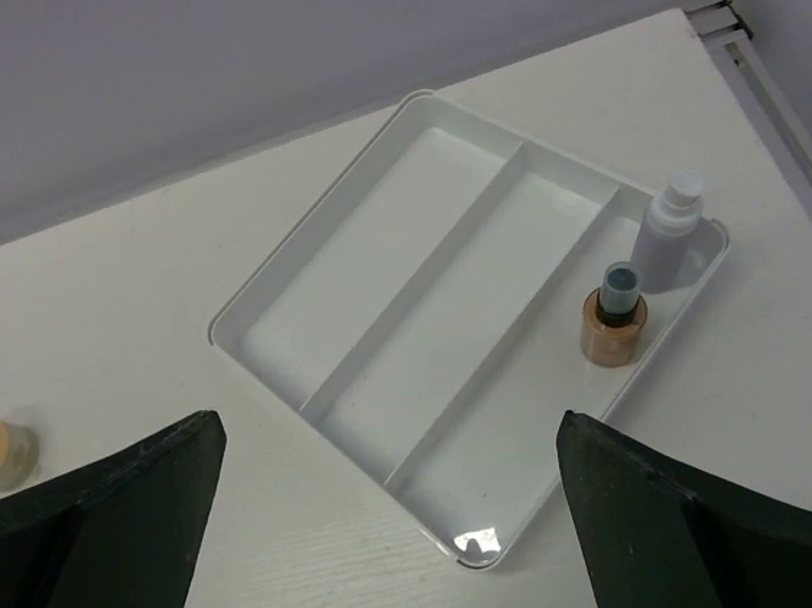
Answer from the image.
If this image were displayed normally, would the tan round bottle at (614, 314) show up on the right or left half?
=> right
A gripper heading camera-left to come level with the tan round bottle at (614, 314) halts here. Which error is this, stopped short or overshot?
=> overshot
